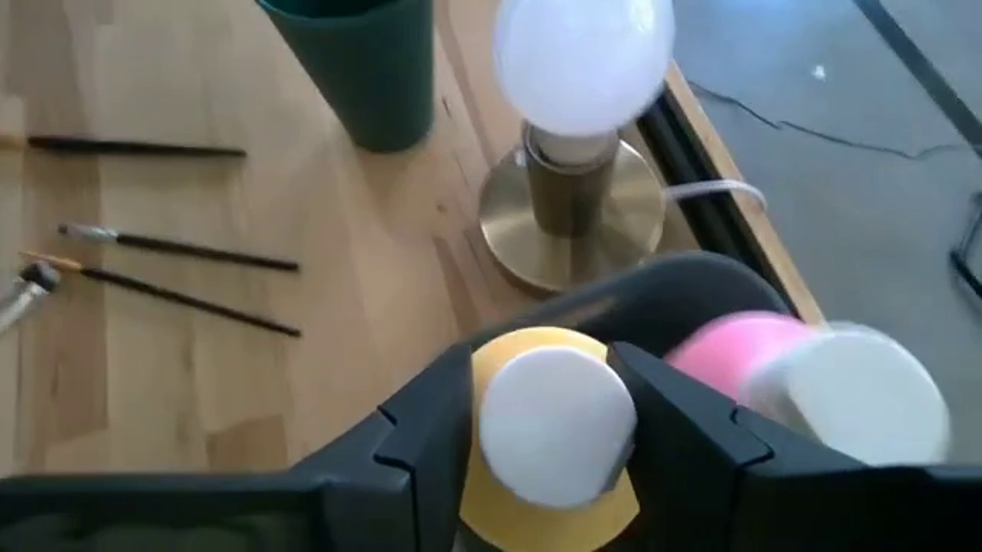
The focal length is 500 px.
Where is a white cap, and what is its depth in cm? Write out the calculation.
Location: (557, 420)
Endpoints: (524, 498), (586, 354)
Apparent size = √((586 − 524)² + (498 − 354)²) = 157 px
Actual size ≈ 2.6 cm
Distance = focal length × actual size / apparent size = 500 × 2.6 / 157 = 8.3 cm
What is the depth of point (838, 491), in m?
0.045
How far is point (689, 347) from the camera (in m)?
0.118
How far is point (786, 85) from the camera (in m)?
1.356
